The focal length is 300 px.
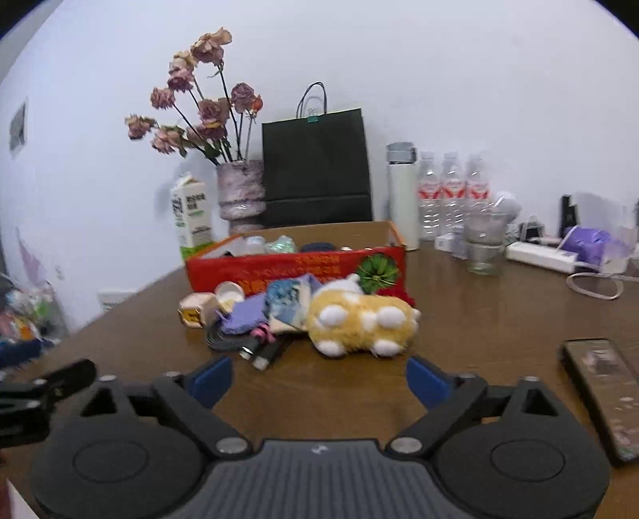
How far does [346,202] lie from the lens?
63.8 cm

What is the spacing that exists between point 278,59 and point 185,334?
2.425 feet

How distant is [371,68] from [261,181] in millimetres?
418

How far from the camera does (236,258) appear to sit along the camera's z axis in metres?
0.409

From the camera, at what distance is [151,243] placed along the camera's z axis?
927mm

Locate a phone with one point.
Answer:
(602, 395)

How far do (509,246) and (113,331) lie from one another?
0.718m

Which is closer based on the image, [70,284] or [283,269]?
[283,269]

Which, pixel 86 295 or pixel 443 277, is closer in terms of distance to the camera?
pixel 443 277

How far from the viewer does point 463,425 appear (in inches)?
2.65

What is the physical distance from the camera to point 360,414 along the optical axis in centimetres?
20.4

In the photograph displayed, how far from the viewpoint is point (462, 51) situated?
52.2 cm

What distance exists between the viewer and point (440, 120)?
24.24 inches

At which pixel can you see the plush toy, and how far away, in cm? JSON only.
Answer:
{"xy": [359, 321], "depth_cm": 25.7}

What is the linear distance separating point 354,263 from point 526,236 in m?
0.532

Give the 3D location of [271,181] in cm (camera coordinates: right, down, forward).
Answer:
(-11.8, -24.8, 66.2)

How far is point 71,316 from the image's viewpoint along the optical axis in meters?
1.231

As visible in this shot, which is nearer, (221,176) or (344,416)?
(344,416)

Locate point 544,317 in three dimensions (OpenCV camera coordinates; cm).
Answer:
(27.5, 3.8, 28.9)
